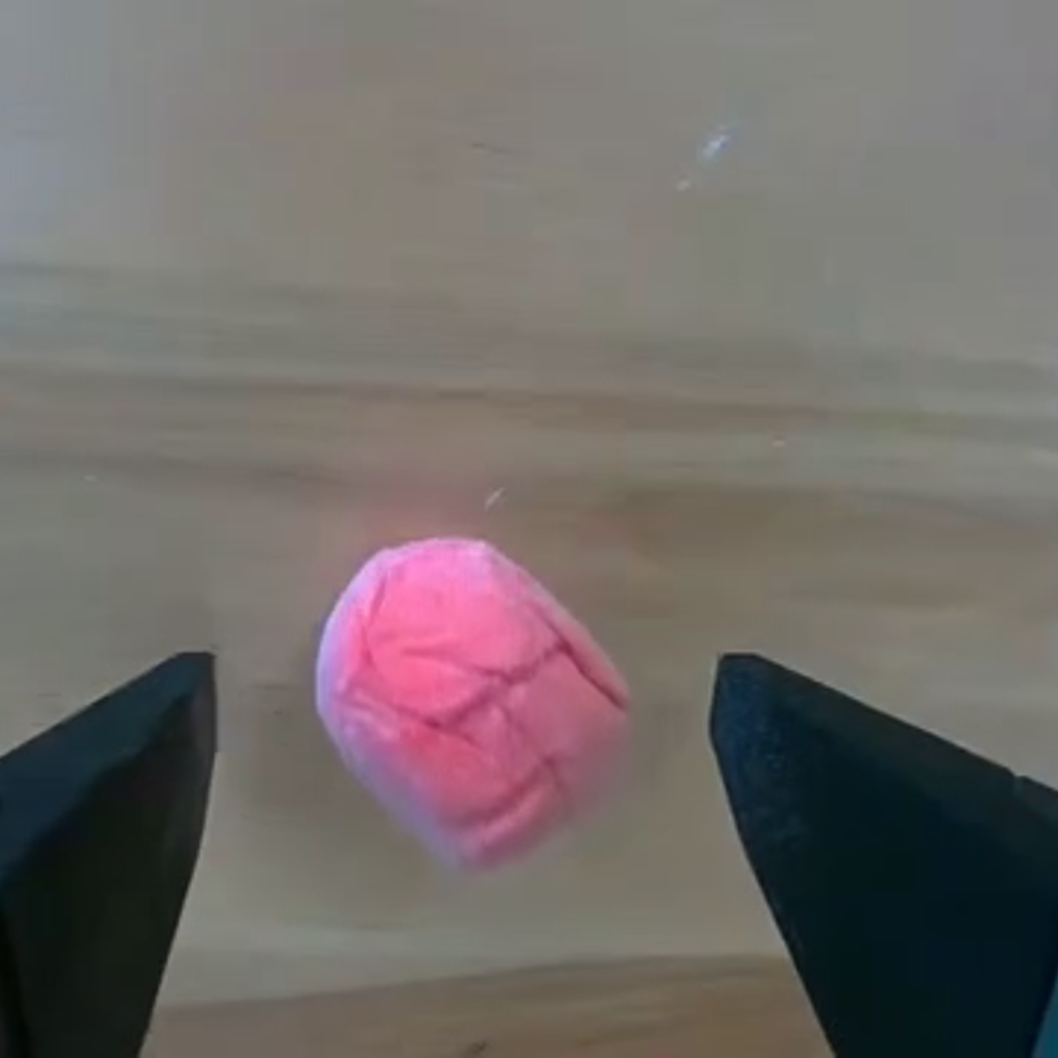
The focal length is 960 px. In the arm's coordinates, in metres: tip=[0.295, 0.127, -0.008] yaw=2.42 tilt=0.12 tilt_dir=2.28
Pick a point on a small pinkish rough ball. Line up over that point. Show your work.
Small pinkish rough ball: pixel (471, 689)
Where the gripper would land: (486, 703)
Error right in the picture ≈ -0.006 m
Error up in the picture ≈ 0.013 m
Picture right, in the arm's axes = (cos(yaw), sin(yaw)) = (cos(2.42), sin(2.42)) = (-0.751, 0.661)
Picture up, in the arm's axes = (-sin(yaw), cos(yaw)) = (-0.661, -0.751)
Move = error right × picture right + error up × picture up = -0.006 × (-0.751, 0.661) + 0.013 × (-0.661, -0.751) = (-0.004, -0.014) m
Target = tip + move = (0.295, 0.127) + (-0.004, -0.014) = (0.291, 0.113) m
Distance to move = √((-0.004)² + (-0.014)²) = 0.015 m
Lined up before the move (within 0.02 m)? 0.015 < 0.02, so yes
